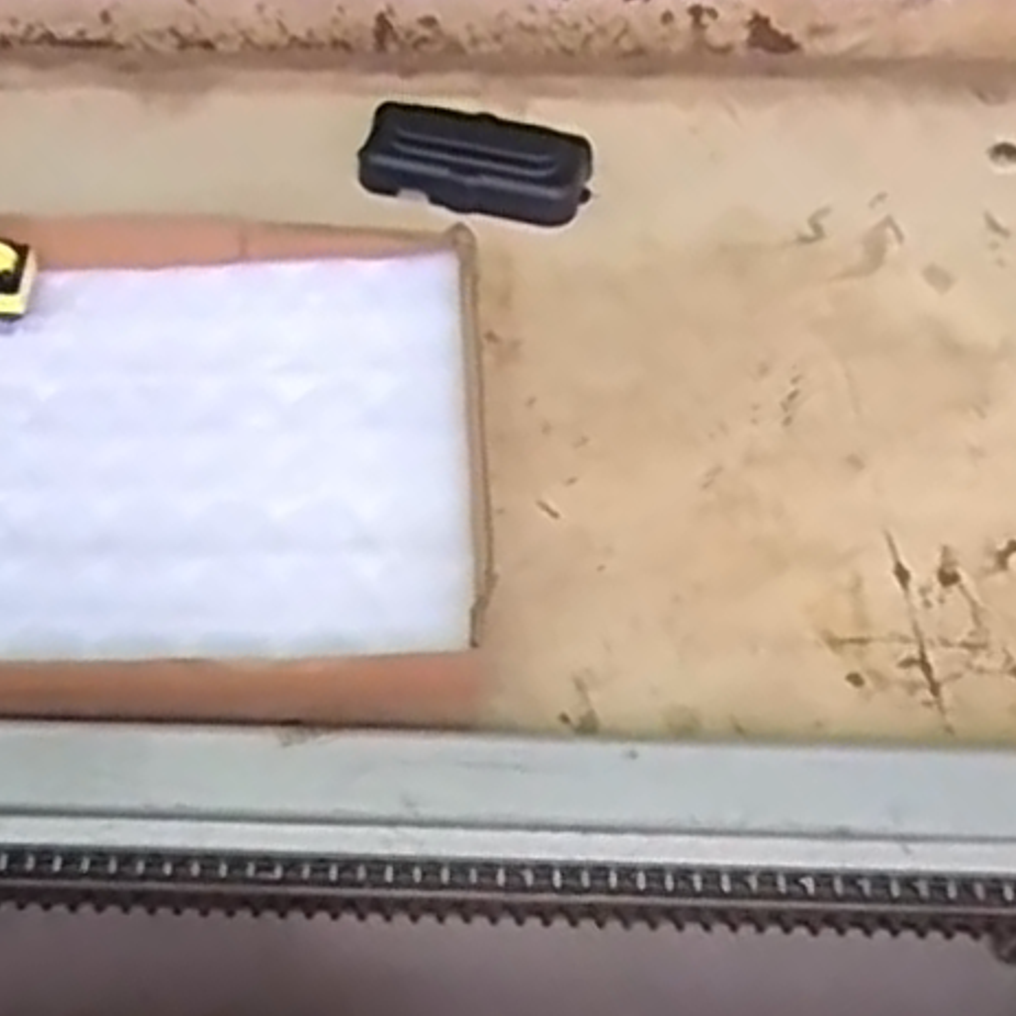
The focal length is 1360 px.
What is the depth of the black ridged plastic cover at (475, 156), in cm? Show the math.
Edges: (358, 150), (589, 189)
Real span ~ 11.2 cm
Span in pixels = sqrt((589 - 358)**2 + (189 - 150)**2) = 234 px
Distance = focal length * real span / span in pixels = 1360 * 11.2 / 234 = 65.1 cm
